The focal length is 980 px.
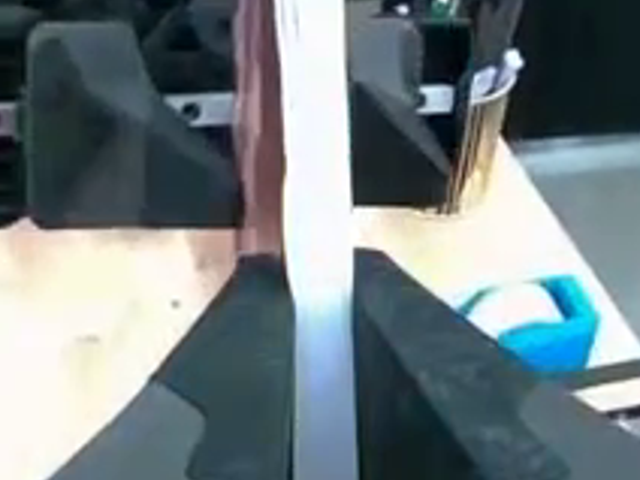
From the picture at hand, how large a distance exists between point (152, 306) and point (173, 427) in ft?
2.45

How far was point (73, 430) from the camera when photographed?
71.5cm

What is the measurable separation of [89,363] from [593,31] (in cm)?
159.2

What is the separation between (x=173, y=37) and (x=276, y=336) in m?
0.23

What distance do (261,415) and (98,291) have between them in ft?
2.49

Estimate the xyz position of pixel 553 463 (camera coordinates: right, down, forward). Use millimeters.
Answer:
(14, 14, 66)

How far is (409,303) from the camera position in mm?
94

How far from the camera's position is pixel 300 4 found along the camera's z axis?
0.10m

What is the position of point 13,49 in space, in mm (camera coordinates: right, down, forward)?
(-87, -53, 265)

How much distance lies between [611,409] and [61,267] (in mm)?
461

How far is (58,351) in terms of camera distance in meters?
0.76

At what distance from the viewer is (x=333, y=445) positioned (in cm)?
9.4

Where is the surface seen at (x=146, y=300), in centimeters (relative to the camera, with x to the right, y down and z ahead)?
(-14.5, 4.9, 80.6)

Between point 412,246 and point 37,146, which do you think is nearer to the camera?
point 37,146

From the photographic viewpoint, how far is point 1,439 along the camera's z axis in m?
0.71

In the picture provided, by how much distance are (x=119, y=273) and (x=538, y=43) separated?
1.46 m

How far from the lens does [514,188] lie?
708mm

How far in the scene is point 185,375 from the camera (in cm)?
7.6

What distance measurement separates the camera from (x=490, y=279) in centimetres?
64.5
